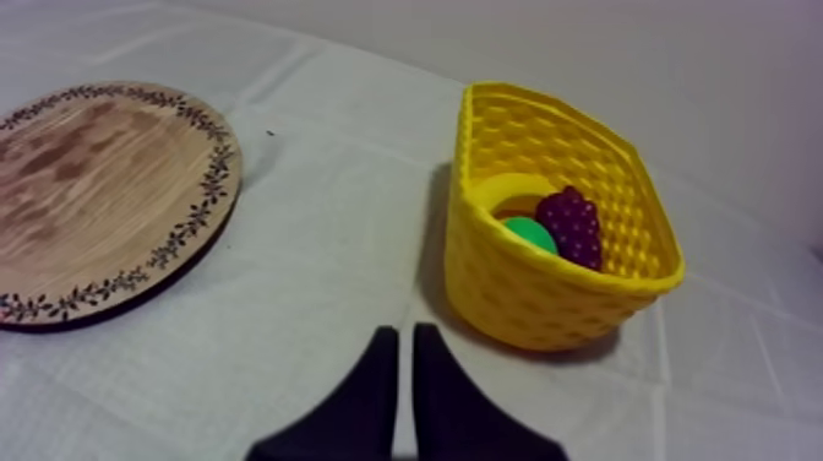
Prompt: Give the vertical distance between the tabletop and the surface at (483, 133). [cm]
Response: 5.7

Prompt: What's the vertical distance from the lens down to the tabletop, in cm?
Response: 26.7

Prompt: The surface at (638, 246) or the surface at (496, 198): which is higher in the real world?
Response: surface at (638, 246)

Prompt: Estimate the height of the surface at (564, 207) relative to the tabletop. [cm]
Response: 4.8

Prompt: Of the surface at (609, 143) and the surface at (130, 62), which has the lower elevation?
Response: surface at (130, 62)

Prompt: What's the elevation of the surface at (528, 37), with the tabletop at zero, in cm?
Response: 9.2

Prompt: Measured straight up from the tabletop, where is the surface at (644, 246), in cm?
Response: 6.7

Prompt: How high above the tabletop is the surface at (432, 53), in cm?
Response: 2.5

